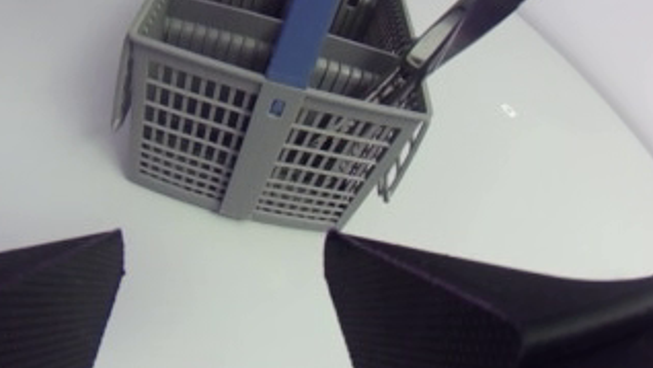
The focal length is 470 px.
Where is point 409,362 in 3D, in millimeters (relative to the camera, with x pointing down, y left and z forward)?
(31, -16, 77)

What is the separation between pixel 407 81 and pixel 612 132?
49.3 cm

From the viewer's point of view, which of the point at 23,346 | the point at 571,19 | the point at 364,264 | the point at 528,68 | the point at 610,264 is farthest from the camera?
the point at 571,19

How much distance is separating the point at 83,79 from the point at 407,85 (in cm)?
24.0

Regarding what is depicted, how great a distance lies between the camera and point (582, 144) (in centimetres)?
50.9

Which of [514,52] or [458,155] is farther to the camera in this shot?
[514,52]

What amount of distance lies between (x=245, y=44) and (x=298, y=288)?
0.487ft

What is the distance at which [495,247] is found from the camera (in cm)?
35.8

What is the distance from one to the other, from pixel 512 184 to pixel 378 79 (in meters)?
0.21

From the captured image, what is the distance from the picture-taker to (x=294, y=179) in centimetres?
26.0

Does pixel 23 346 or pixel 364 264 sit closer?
pixel 23 346

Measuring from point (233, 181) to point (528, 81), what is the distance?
449mm

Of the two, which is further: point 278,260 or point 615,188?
point 615,188

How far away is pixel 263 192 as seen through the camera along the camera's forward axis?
26.7cm

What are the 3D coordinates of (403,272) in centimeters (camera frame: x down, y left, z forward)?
(1.6, -1.4, 8.1)

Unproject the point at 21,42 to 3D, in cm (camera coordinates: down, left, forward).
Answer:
(-11.2, 24.6, 30.9)

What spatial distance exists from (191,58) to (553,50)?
64.1 cm

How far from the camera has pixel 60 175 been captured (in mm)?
260

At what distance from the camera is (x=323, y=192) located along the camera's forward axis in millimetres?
270

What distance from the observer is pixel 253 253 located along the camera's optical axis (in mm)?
281

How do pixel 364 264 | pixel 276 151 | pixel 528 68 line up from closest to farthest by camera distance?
pixel 364 264, pixel 276 151, pixel 528 68

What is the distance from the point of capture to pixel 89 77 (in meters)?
0.31

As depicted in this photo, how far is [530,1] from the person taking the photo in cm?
68.0
